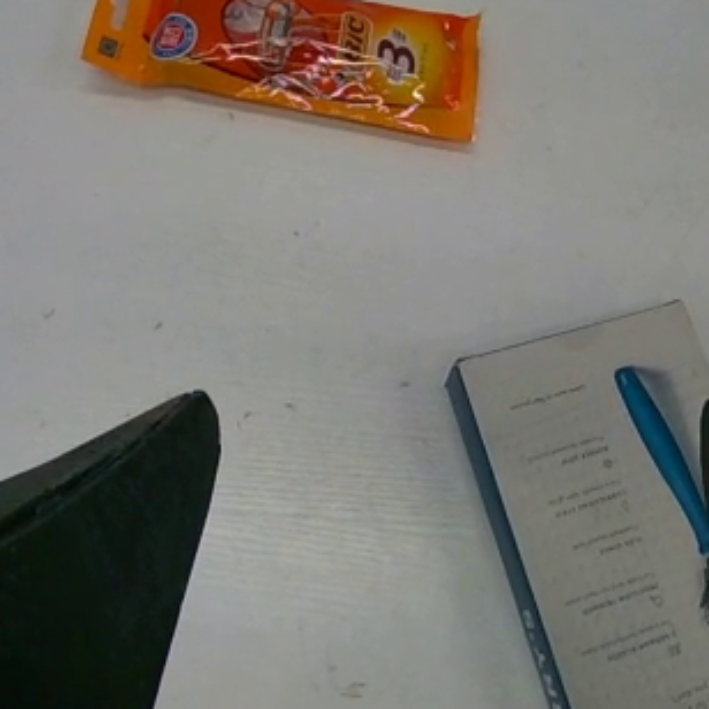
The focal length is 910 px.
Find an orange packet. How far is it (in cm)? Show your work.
Pixel: (178, 21)
Endpoints: (96, 0), (475, 89)
Apparent size = √((475 - 96)² + (89 - 0)²) = 389 px
Real size ≈ 18.2 cm
Depth = focal length · real size / apparent size = 910 · 18.2 / 389 = 42.6 cm
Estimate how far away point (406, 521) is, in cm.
39.2
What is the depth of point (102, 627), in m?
0.105
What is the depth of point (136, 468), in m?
0.115
